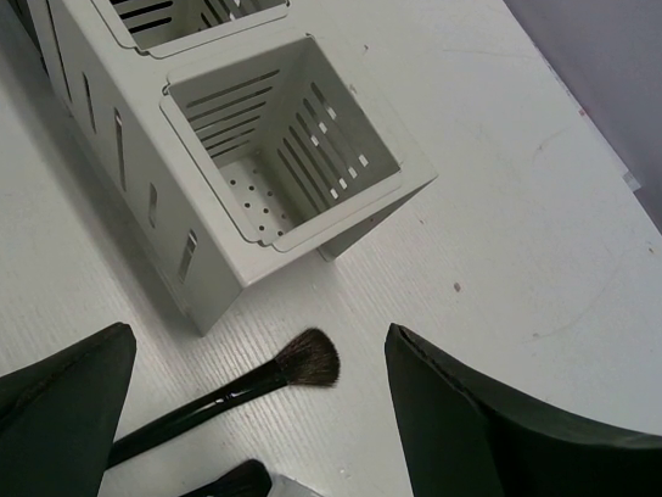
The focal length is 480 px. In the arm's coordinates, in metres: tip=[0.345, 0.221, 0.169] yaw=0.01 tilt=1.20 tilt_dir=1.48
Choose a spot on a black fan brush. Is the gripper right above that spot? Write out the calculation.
Black fan brush: at (245, 486)
Where the gripper would land: (202, 382)
Error right in the picture ≈ 0.026 m
Error up in the picture ≈ -0.059 m
Picture right, in the arm's axes = (cos(yaw), sin(yaw)) = (cos(0.01), sin(0.01)) = (1.000, 0.010)
Picture up, in the arm's axes = (-sin(yaw), cos(yaw)) = (-0.010, 1.000)
Move = error right · picture right + error up · picture up = 0.026 · (1.000, 0.010) + (-0.059) · (-0.010, 1.000) = (0.027, -0.059) m
Target = tip + move = (0.345, 0.221) + (0.027, -0.059) = (0.372, 0.162) m
Length of the move = √(0.027² + (-0.059)²) = 0.065 m
Lined up (within 0.02 m)? 0.065 ≥ 0.02, so no
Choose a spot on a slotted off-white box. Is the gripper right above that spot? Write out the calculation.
Slotted off-white box: at (252, 151)
Where the gripper would land: (202, 382)
Error right in the picture ≈ 0.019 m
Error up in the picture ≈ 0.143 m
Picture right, in the arm's axes = (cos(yaw), sin(yaw)) = (cos(0.01), sin(0.01)) = (1.000, 0.010)
Picture up, in the arm's axes = (-sin(yaw), cos(yaw)) = (-0.010, 1.000)
Move = error right · picture right + error up · picture up = 0.019 · (1.000, 0.010) + 0.143 · (-0.010, 1.000) = (0.018, 0.143) m
Target = tip + move = (0.345, 0.221) + (0.018, 0.143) = (0.363, 0.364) m
Length of the move = √(0.018² + 0.143²) = 0.144 m
Lined up (within 0.02 m)? 0.144 ≥ 0.02, so no
